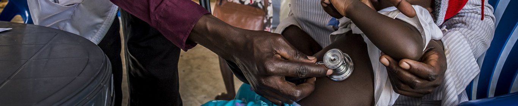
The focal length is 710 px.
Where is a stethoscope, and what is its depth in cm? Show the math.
Position in the image: (338, 64)
Endpoints: (327, 50), (348, 76)
Size in pixels = √((348 - 327)² + (76 - 50)²) = 33 px
Actual size ≈ 4.6 cm
Distance = focal length · actual size / size in pixels = 710 · 4.6 / 33 = 99.0 cm
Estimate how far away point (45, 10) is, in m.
1.207
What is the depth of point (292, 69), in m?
0.912
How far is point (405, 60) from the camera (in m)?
0.899
